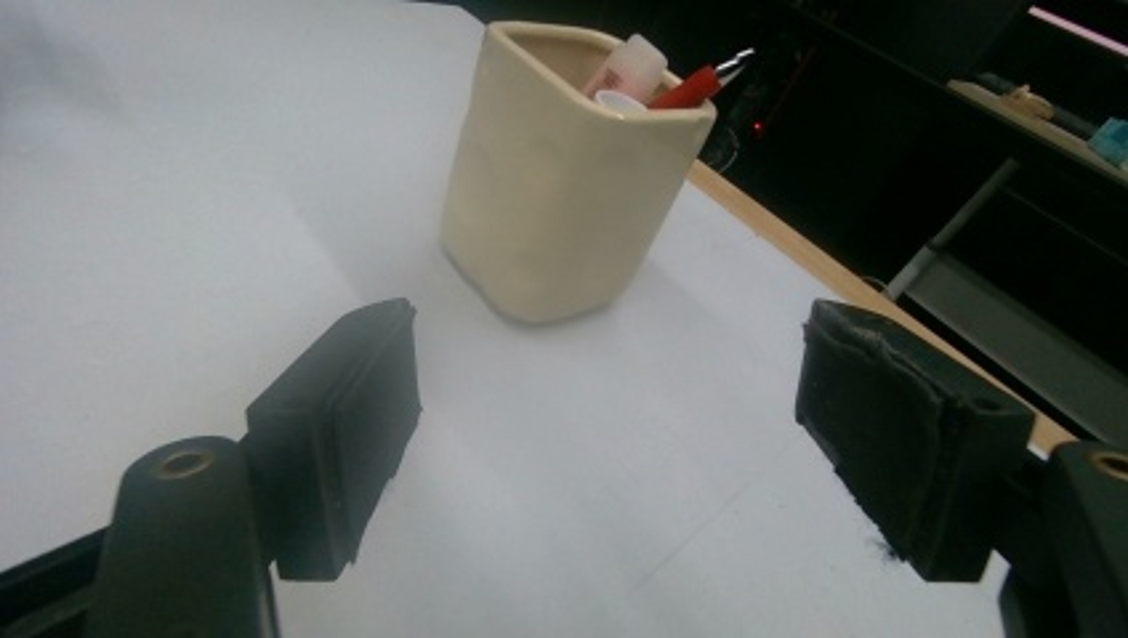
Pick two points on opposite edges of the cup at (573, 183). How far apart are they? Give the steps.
Actual span ≈ 9.6 cm
Opposite edges: (460, 127), (660, 227)
Span in the image = √((660 - 460)² + (227 - 127)²) = 224 px
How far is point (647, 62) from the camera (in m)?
0.235
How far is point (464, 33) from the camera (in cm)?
53.5
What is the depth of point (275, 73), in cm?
36.5
